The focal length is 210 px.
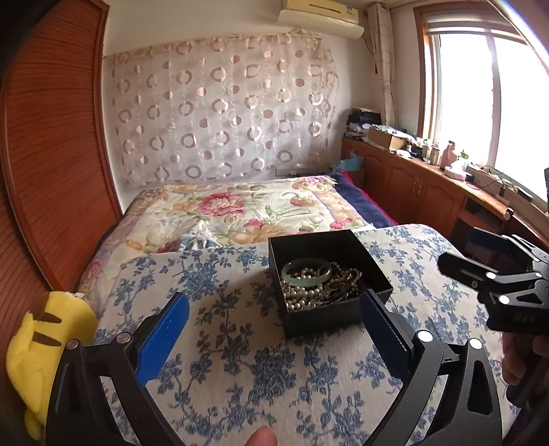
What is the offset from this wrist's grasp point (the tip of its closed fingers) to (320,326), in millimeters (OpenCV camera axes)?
(53, 71, 89)

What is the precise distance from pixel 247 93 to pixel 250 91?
3.6cm

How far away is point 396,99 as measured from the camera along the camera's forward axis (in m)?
1.576

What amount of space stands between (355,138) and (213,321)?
2.219 meters

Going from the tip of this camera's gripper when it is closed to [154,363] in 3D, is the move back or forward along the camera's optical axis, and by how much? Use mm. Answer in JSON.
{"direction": "back", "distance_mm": 67}

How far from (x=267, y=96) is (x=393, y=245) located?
1.897 meters

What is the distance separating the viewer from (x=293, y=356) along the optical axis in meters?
0.204

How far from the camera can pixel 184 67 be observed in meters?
1.346

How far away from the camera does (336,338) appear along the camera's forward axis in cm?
22.1

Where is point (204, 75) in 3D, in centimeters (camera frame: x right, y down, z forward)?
(-63.7, -143.3, 144.9)

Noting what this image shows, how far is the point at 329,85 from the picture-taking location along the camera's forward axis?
1723mm

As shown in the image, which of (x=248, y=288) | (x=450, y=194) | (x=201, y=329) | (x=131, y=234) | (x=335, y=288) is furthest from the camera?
(x=450, y=194)

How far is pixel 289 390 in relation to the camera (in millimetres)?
170

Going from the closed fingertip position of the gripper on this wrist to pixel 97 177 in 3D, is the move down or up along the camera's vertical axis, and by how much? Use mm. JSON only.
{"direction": "up", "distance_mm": 334}

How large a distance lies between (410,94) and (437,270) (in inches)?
80.88

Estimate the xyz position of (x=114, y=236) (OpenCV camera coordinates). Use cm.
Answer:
(-72.4, 1.4, 75.4)

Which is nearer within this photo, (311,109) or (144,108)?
(144,108)

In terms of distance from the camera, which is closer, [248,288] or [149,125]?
[248,288]

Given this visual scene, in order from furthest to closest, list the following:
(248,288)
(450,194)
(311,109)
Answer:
(311,109) > (450,194) > (248,288)

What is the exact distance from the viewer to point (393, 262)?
0.327 meters

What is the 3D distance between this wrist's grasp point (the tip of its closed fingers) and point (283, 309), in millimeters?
102

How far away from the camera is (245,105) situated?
1703 mm

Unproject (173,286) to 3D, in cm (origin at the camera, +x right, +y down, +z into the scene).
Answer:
(-15.2, 8.0, 28.6)

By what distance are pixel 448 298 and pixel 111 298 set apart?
548mm

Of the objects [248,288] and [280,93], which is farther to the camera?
[280,93]

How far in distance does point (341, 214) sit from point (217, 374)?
99.2 cm

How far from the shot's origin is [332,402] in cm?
15.5
